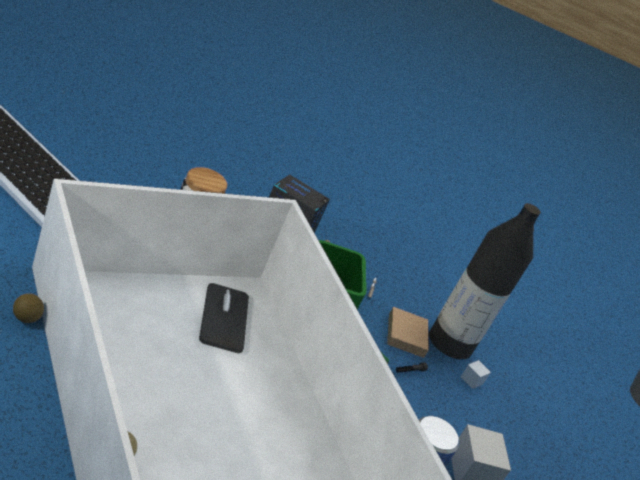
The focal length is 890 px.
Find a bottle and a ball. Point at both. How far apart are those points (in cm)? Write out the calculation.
Bottle: at (485, 285), depth ~ 151.3 cm
Ball: at (28, 308), depth ~ 126.2 cm
Difference across the image ~ 69.4 cm
Depth difference = 151.3 - 126.2 = 25.1 cm
Total distance = sqrt(difference across the image**2 + depth difference**2) = sqrt(69.4**2 + 25.1**2) = 73.8 cm
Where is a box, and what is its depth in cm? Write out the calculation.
Position in the image: (408, 332)
Edge pixels: (388, 324), (427, 339)
Apparent size = sqrt((427 - 388)**2 + (339 - 324)**2) = 42 px
True size ~ 7.5 cm
Distance = focal length * true size / apparent size = 890 * 7.5 / 42 = 158.9 cm
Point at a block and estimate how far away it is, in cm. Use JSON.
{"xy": [475, 374], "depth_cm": 154.1}
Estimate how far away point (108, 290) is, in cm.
140.2
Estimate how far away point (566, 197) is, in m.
2.350
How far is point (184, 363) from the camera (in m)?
1.336
